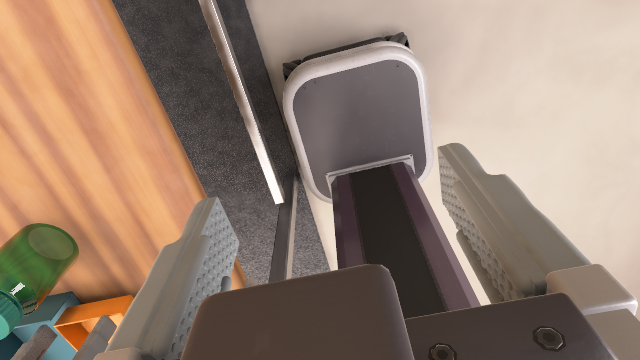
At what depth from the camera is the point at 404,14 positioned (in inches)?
43.15

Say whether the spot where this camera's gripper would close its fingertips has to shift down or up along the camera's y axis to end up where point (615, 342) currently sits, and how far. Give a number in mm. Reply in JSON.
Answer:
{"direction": "down", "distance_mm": 22}

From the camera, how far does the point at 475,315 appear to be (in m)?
0.07

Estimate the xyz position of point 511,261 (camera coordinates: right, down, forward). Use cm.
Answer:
(4.8, 2.0, 8.9)

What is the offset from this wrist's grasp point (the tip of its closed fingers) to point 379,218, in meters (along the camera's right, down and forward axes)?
(0.137, 0.084, 0.693)

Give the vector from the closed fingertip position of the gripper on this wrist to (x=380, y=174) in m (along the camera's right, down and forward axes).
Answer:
(0.168, -0.024, 0.861)

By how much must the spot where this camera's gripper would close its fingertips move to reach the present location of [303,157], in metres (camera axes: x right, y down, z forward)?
(-0.054, -0.075, 0.905)

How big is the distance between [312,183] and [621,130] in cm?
115.6

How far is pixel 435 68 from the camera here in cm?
117.9

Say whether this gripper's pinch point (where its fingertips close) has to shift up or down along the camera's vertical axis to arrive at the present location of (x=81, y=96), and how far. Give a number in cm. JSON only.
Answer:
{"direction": "up", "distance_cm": 10.2}

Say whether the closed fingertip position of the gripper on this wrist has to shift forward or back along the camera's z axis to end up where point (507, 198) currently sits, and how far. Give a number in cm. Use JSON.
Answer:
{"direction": "back", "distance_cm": 5.1}

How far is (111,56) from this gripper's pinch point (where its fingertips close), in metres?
0.35

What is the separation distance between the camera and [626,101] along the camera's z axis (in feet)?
4.09

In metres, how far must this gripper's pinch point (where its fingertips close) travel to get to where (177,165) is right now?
0.35

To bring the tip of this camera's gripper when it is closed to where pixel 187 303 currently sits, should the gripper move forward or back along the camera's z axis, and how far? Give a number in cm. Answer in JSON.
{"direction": "back", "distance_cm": 4.9}

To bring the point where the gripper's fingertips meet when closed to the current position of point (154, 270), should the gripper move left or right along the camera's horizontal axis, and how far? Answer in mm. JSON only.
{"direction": "left", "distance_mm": 60}

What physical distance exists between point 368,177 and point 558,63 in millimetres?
766

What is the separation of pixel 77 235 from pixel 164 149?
19.8 centimetres

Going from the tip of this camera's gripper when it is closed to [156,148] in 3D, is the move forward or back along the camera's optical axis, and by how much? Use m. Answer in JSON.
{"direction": "forward", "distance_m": 0.277}

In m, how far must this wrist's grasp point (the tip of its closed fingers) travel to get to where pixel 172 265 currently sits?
0.07
